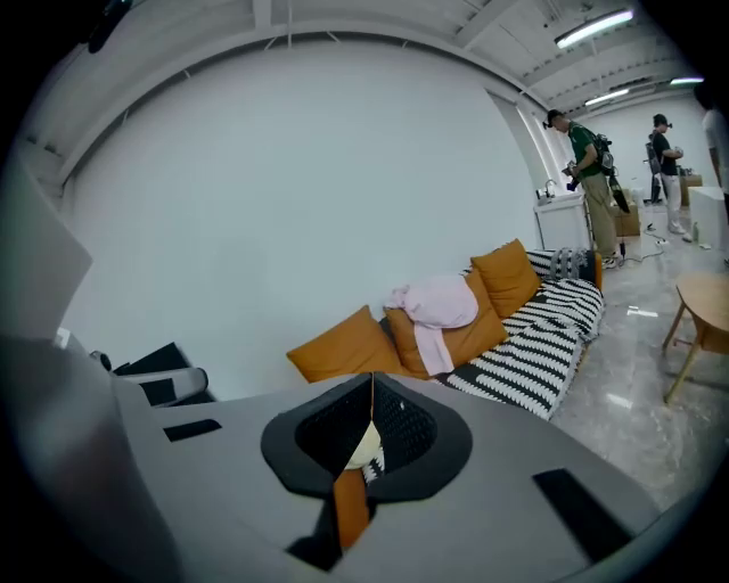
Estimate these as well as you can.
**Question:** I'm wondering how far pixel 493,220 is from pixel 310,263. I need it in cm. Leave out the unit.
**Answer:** 129

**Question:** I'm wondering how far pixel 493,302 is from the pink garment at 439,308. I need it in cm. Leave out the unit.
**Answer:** 44

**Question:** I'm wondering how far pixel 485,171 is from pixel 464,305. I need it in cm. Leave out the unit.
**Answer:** 117

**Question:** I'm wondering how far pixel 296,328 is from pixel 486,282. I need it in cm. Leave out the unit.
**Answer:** 99

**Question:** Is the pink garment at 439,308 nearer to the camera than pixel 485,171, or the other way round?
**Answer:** pink garment at 439,308

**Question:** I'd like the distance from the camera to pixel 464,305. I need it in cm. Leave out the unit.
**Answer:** 65

